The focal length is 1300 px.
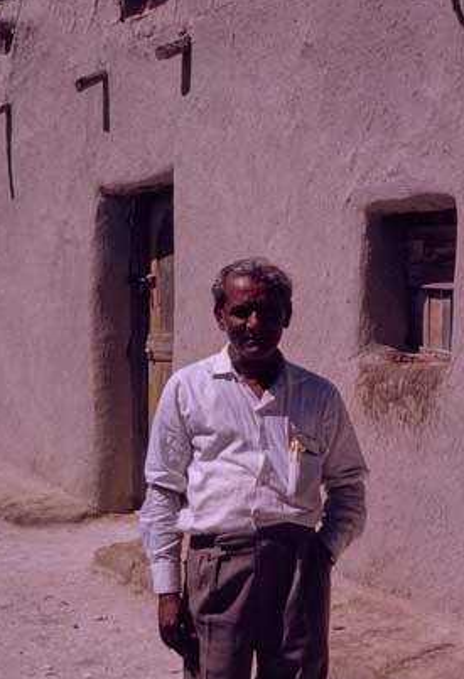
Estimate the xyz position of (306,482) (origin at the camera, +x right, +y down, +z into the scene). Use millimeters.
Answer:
(176, 339, 3074)

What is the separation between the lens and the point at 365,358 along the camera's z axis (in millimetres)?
5650

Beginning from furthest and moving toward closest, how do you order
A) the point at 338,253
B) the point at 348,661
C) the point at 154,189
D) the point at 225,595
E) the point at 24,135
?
the point at 24,135 > the point at 154,189 > the point at 338,253 > the point at 348,661 > the point at 225,595

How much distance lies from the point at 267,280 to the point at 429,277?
101 inches

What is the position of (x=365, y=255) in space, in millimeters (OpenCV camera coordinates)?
(576, -365, 5624)

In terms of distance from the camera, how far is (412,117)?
528 cm

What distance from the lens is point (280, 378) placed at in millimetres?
3131

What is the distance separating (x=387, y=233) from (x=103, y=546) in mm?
2662

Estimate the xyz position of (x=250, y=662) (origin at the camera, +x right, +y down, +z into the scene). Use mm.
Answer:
(44, 767, 3073)

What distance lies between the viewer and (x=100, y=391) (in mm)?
8175

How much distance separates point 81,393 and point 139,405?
15.1 inches

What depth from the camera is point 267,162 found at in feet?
20.7

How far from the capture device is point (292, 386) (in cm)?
313

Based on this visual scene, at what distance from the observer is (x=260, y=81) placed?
20.9 feet

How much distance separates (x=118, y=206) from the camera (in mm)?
8266

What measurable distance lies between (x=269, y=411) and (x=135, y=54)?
5.11 m

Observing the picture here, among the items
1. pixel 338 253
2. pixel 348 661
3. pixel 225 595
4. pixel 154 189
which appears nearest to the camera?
pixel 225 595

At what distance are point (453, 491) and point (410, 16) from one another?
6.34 ft

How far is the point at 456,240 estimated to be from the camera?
5.23 metres

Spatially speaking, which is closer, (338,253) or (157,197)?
(338,253)

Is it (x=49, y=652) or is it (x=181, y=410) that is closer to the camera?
(x=181, y=410)

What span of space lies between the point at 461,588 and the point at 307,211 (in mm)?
1919

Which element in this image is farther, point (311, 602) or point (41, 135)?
point (41, 135)
